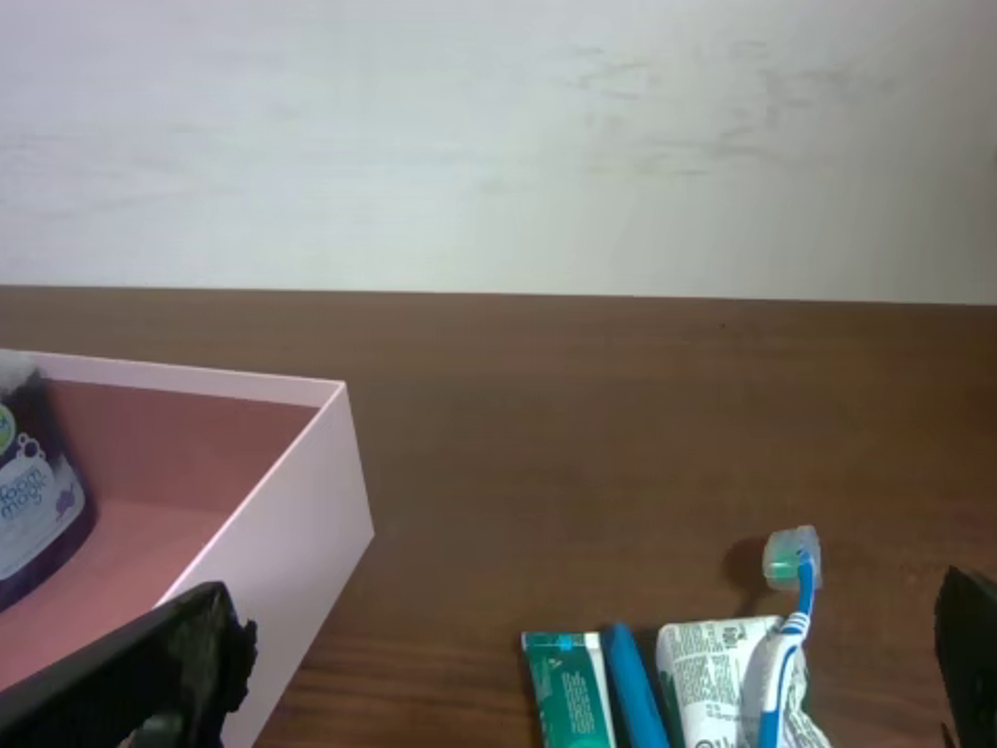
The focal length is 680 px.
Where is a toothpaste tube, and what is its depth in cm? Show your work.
Pixel: (563, 655)
Edges: (537, 694), (605, 684)
Apparent span = sqrt((605 - 537)**2 + (694 - 684)**2) = 69 px
True span ~ 2.6 cm
Distance from the camera = focal length * true span / apparent span = 680 * 2.6 / 69 = 25.6 cm
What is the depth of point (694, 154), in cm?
56.4
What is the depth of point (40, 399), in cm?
31.8
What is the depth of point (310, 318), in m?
0.584
